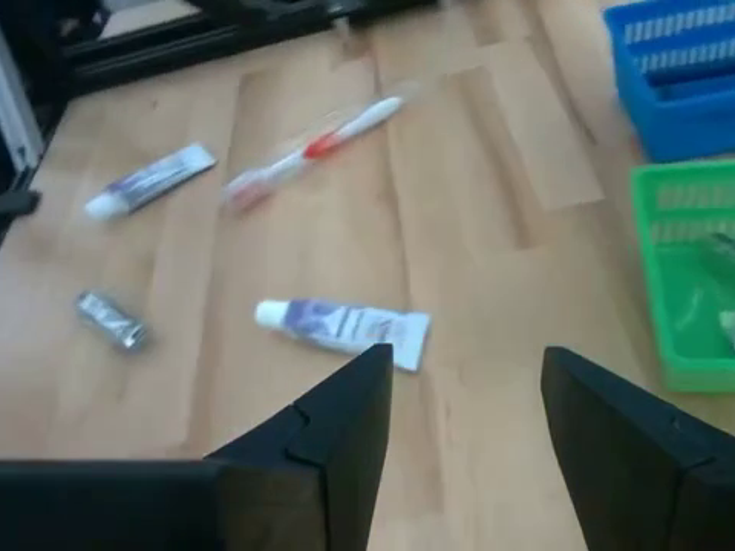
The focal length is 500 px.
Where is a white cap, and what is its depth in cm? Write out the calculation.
Pixel: (106, 207)
Edges: (87, 212), (122, 200)
Size in the image = sqrt((122 - 87)**2 + (212 - 200)**2) = 37 px
True size ~ 2.9 cm
Distance from the camera = focal length * true size / size in the image = 500 * 2.9 / 37 = 39.2 cm
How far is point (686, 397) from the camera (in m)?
0.242
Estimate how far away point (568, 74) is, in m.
0.399
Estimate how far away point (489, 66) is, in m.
0.423
